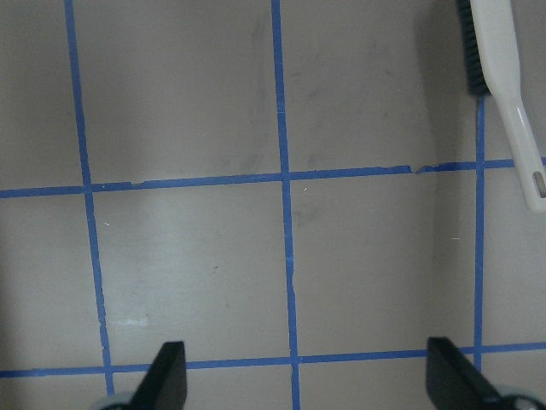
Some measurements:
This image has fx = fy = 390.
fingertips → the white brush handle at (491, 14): 41.4 centimeters
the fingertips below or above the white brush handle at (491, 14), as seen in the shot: below
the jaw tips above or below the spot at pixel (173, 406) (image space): above
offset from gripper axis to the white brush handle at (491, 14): right: 21.3 centimeters and up: 23.2 centimeters
